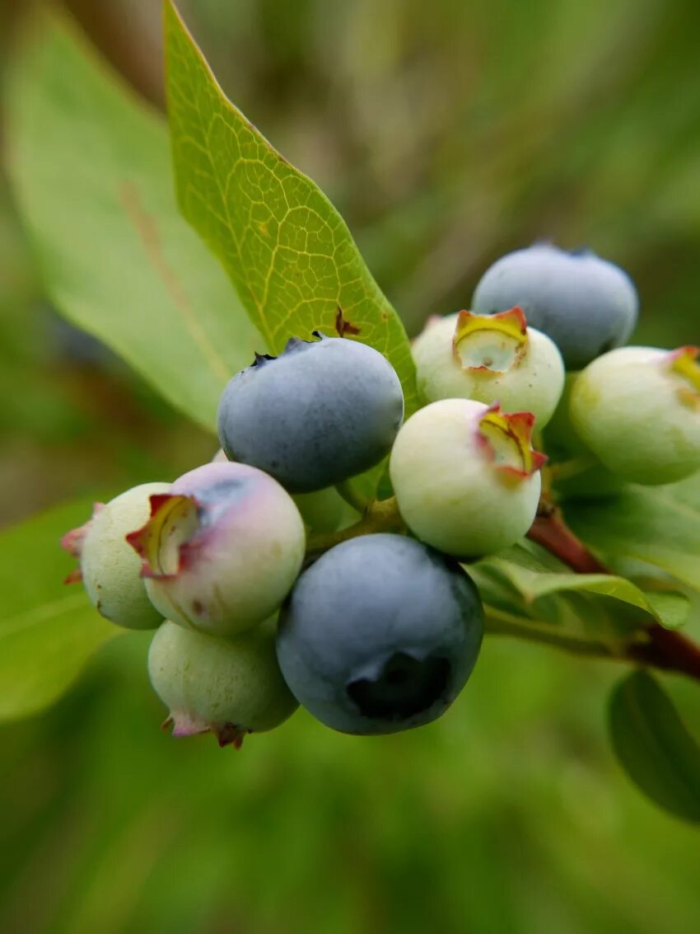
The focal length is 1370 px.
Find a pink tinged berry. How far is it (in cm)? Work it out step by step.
Pixel: (221, 548)
Opposite edges: (170, 617), (270, 477)
Size in pixels = sqrt((270 - 170)**2 + (617 - 477)**2) = 172 px
Real size ~ 1.1 cm
Depth = focal length * real size / size in pixels = 1370 * 1.1 / 172 = 8.8 cm
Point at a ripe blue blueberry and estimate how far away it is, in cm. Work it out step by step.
Pixel: (380, 634)
Opposite edges: (292, 692), (466, 576)
Size in pixels = sqrt((466 - 292)**2 + (692 - 576)**2) = 209 px
Real size ~ 1.3 cm
Depth = focal length * real size / size in pixels = 1370 * 1.3 / 209 = 8.5 cm
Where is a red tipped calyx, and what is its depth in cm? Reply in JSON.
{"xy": [165, 534], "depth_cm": 8.9}
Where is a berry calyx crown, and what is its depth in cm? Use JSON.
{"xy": [490, 340], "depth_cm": 9.9}
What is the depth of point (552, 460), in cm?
11.5
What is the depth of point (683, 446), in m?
0.101
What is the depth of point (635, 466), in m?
0.103
